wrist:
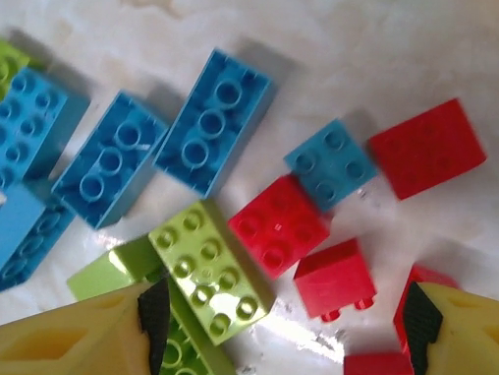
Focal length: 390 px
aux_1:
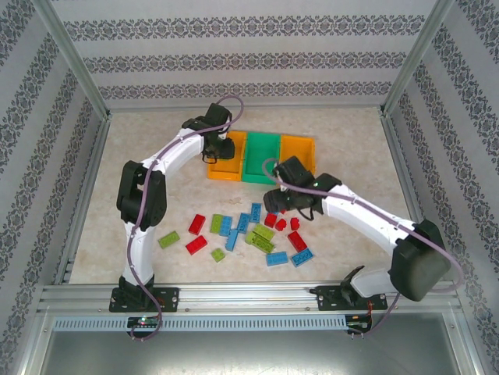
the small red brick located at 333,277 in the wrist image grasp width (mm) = 31
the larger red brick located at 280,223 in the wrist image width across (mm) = 34
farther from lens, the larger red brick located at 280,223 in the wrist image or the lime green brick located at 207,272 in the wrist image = lime green brick
